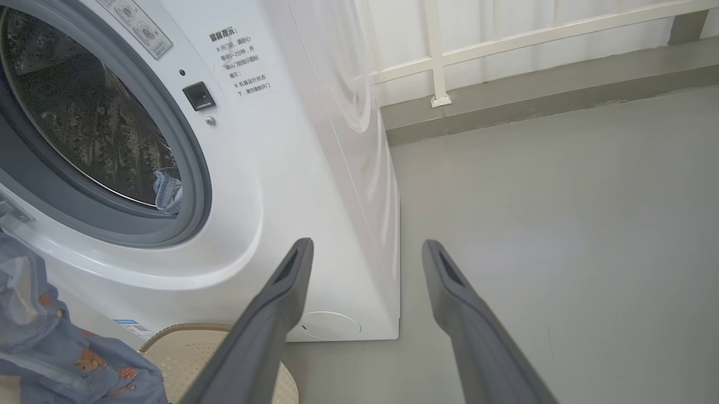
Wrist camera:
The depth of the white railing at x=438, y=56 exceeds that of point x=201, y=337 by 42 cm.
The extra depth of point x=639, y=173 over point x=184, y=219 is 25 cm.
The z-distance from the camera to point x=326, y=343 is 49 cm.
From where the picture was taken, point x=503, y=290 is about 48 cm away.
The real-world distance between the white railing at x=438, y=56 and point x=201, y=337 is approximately 98 cm.
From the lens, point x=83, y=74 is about 46 cm away.
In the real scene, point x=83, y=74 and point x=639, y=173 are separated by 114 cm, point to point.
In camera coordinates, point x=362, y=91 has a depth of 43 cm.
